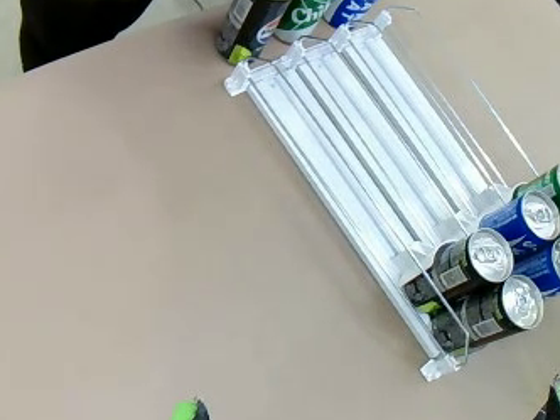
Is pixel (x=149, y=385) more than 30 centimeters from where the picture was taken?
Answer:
yes
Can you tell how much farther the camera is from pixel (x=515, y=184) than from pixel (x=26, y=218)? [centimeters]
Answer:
24.6
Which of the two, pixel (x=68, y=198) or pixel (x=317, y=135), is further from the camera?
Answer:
pixel (x=317, y=135)
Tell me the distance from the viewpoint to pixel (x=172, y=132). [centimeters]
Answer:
59.4
